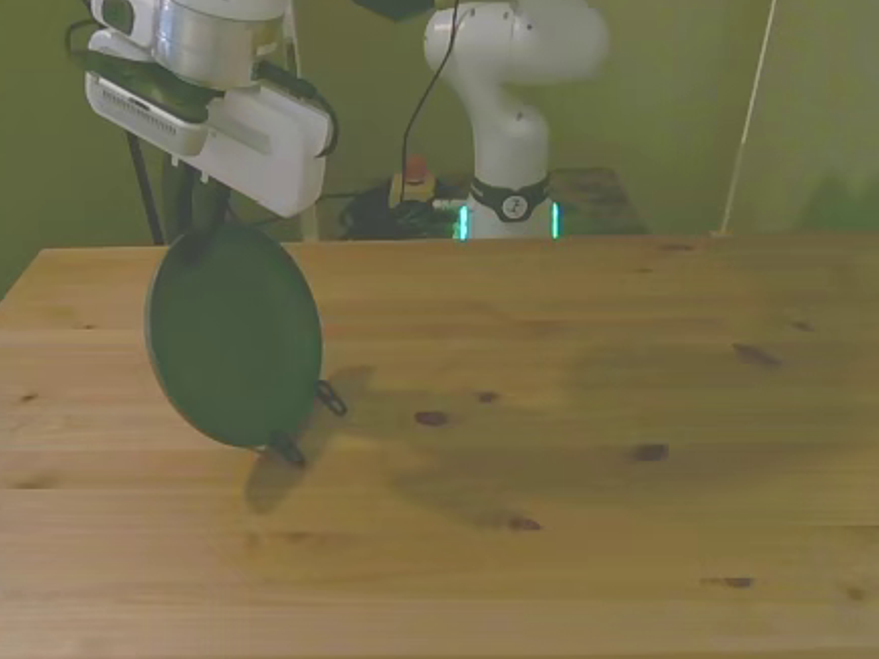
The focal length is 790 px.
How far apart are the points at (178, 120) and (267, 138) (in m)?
0.08
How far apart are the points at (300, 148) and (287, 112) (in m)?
0.03
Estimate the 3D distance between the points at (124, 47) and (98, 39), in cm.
2.8
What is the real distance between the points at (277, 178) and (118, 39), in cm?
14.9
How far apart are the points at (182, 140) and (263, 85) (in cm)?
8.1
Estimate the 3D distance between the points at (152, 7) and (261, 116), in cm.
9.6
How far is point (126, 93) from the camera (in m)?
0.58
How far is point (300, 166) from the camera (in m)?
0.54
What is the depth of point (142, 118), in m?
0.59
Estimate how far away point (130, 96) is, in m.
0.58
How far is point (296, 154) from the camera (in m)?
0.53
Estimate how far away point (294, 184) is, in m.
0.55
